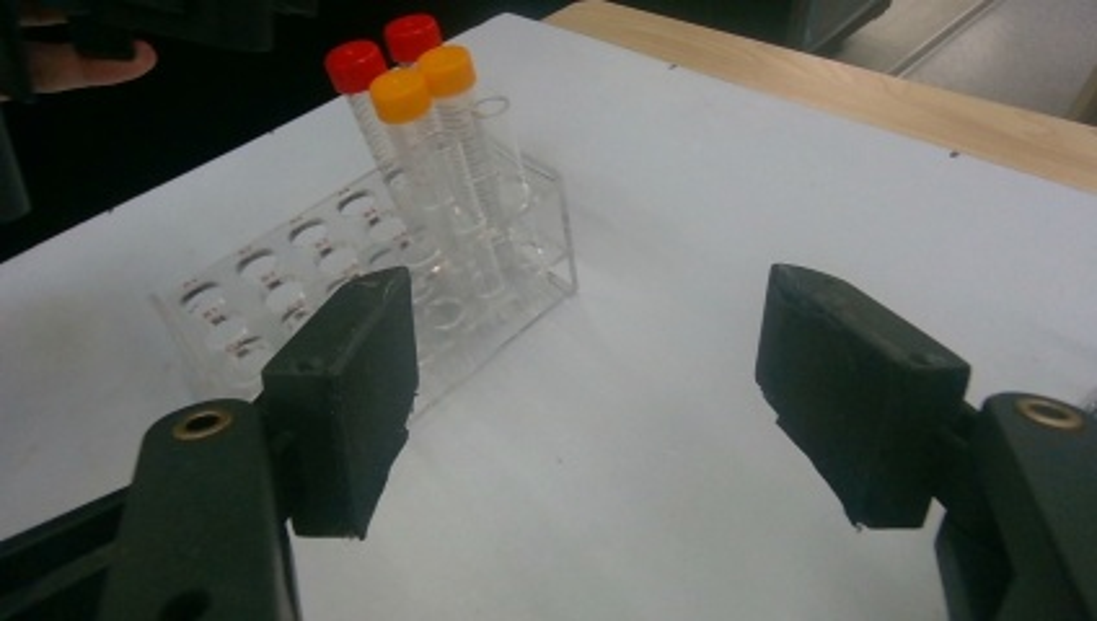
The picture puts the red cap at 355,65 at a depth of 20.6 centimetres.
Measured across, the red cap at 355,65 comes to 2.1 centimetres.
